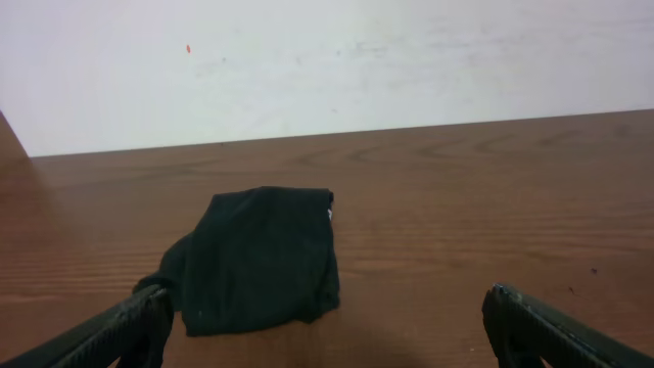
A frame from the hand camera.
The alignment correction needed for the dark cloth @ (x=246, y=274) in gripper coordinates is 3 inches to the left and 5 inches down.
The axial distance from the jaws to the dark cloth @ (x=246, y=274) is 7 inches.
